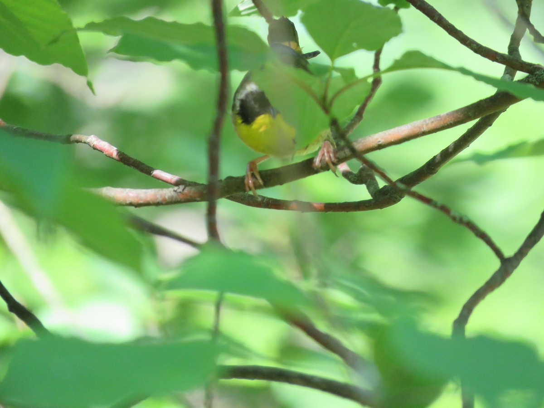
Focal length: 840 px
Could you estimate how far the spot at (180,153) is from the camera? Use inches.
20.1

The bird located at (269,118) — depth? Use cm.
45.1

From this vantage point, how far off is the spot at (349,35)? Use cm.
24.8

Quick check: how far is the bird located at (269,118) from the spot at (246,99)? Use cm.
2.9

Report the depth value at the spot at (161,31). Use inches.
9.5

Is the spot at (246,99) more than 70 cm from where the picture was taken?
No.

